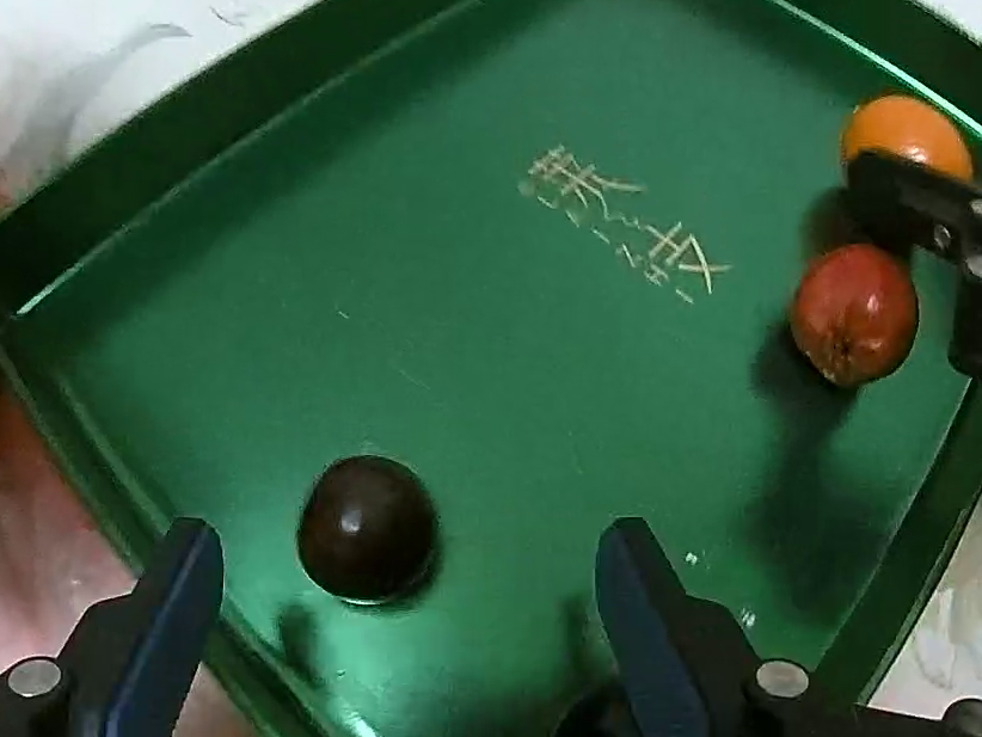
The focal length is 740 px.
Prompt: Hey, how wide's the dark fruit? [m] Answer in JSON.
Response: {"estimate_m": 0.028}

Prompt: I'd like the distance from the camera to the dark fruit. [m] Answer in JSON.
Response: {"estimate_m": 0.132}

